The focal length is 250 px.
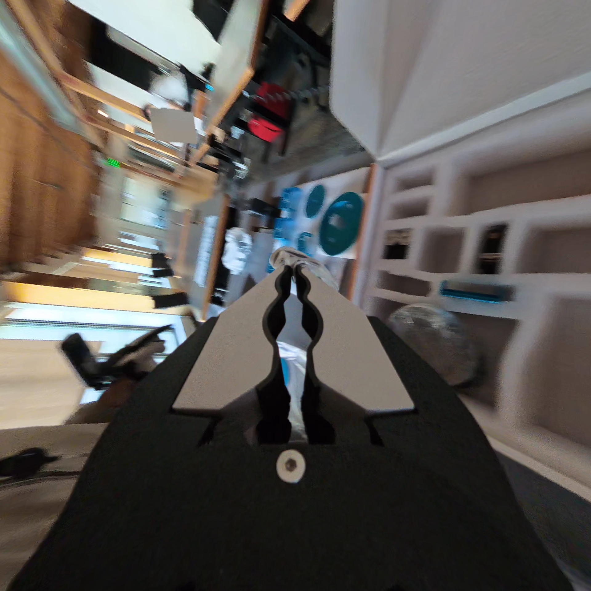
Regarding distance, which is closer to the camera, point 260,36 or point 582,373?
point 582,373

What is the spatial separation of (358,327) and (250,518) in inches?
2.46

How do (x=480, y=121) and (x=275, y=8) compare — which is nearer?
(x=480, y=121)

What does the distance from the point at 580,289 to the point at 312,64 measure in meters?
2.448

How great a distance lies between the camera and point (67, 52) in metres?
4.837

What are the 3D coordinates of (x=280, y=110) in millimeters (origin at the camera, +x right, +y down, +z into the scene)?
(-156, -1925, 2587)

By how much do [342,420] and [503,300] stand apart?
0.746 feet

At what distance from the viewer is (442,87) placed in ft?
0.859

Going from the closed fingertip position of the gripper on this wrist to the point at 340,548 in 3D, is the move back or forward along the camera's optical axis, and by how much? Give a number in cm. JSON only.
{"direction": "back", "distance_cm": 11.2}

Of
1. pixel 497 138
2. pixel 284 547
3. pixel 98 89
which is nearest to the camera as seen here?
pixel 284 547

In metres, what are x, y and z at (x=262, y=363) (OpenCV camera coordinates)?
(-0.010, 0.021, 0.076)

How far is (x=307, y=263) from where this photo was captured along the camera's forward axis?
15.6 cm

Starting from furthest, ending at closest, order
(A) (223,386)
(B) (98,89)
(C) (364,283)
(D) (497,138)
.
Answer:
(B) (98,89)
(C) (364,283)
(D) (497,138)
(A) (223,386)

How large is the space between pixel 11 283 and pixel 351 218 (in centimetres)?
563.4

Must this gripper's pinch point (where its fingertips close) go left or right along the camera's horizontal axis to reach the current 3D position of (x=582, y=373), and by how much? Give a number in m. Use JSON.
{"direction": "right", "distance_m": 0.245}

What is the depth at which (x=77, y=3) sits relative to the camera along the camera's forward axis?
185.08 inches

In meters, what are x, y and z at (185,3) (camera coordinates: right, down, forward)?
(-1.854, -4.924, 4.177)

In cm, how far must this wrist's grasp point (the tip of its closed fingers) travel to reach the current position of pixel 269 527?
12.3

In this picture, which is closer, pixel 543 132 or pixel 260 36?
pixel 543 132

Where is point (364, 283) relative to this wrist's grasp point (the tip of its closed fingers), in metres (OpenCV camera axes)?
(0.098, -0.002, 0.196)

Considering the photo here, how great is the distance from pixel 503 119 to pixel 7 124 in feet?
21.470

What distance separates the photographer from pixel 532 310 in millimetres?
199

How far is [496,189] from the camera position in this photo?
0.279m

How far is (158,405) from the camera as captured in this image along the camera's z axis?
0.065 meters

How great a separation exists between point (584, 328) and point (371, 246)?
219 mm

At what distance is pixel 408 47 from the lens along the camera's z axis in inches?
11.40

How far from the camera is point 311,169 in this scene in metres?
0.639
